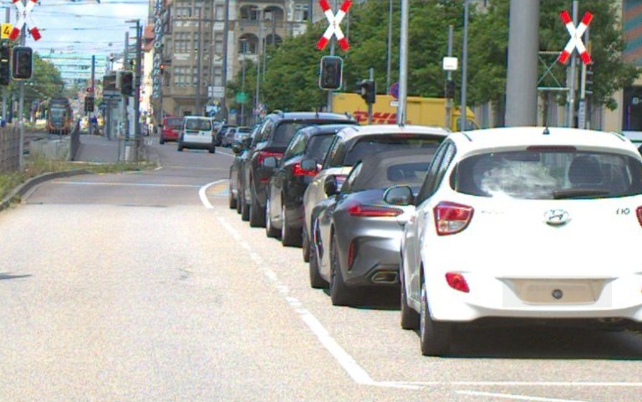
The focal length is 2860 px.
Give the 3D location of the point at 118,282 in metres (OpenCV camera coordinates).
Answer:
(-1.92, 0.77, 27.09)

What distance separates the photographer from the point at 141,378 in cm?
1723

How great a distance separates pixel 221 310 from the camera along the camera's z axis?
23.5 metres

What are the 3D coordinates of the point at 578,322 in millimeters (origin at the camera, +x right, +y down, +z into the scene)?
(1694, 791, 19066)

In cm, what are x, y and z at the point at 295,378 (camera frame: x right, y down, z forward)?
(-15, 106, 1728)

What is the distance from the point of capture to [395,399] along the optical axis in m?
16.1

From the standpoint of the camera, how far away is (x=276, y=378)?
1729 centimetres

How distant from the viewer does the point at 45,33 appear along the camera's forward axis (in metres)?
68.4

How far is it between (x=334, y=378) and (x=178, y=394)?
1335 mm

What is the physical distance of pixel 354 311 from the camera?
2340cm

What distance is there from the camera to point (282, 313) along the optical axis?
23.0 metres

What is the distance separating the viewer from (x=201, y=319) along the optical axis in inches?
891

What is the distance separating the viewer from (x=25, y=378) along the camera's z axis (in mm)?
17144
